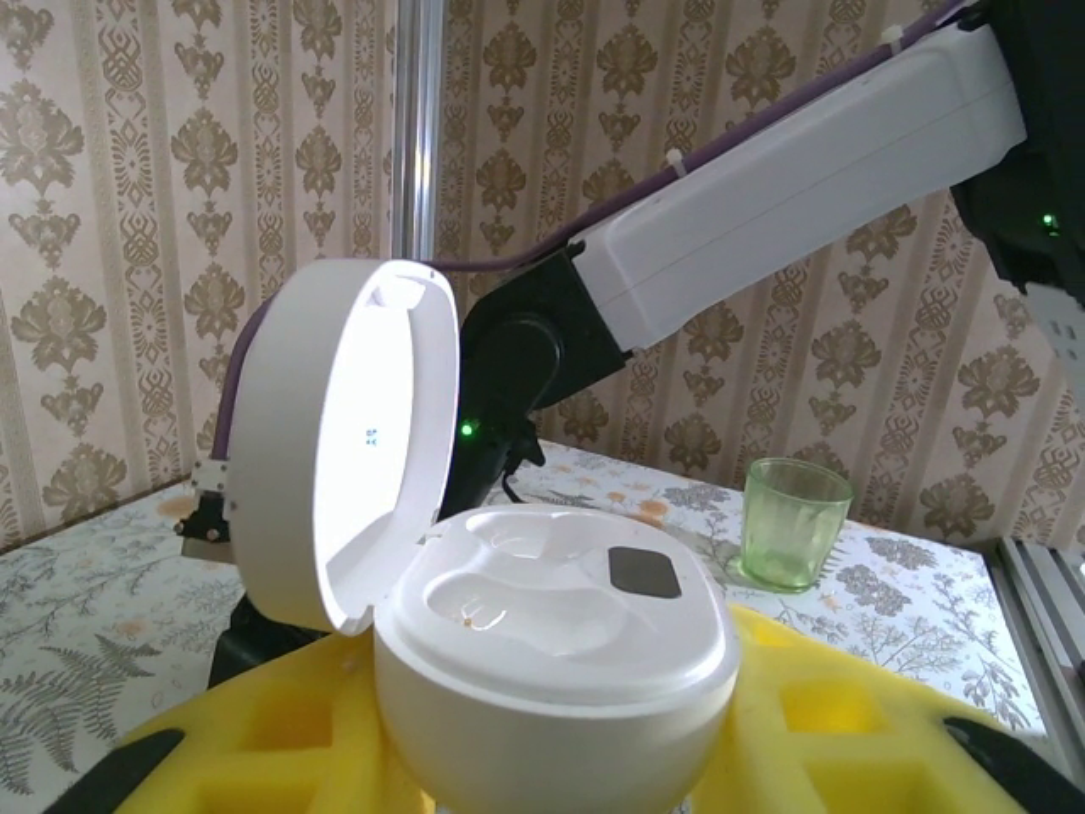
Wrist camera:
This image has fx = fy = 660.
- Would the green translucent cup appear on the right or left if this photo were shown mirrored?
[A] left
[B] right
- A
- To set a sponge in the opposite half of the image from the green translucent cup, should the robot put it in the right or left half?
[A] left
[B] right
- A
